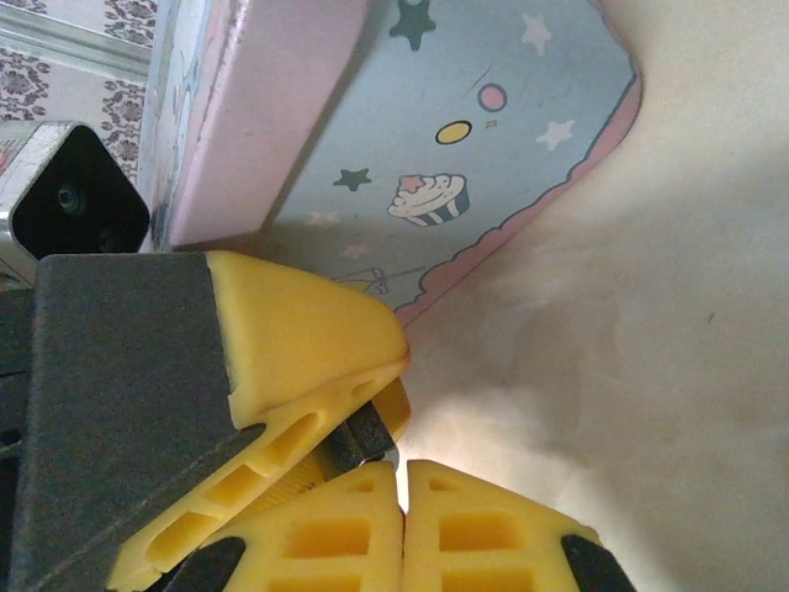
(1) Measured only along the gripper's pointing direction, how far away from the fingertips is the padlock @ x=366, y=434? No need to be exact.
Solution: 1cm
